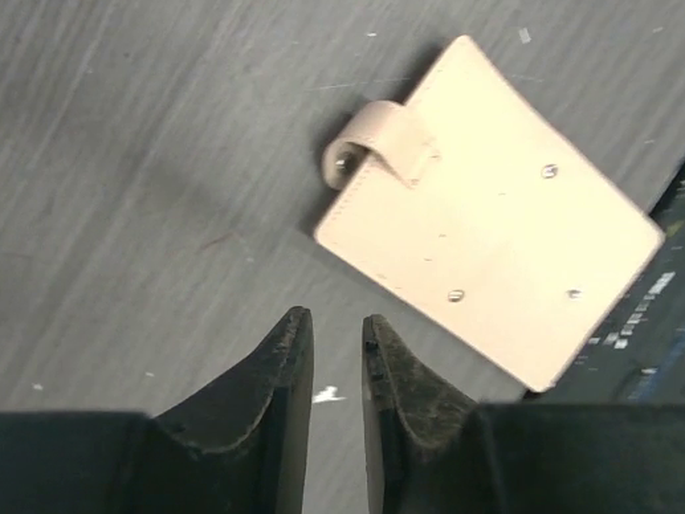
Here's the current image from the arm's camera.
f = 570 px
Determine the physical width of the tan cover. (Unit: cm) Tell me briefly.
Around 10.3 cm, I'd say.
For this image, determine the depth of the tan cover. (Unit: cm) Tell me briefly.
Maybe 26.3 cm.
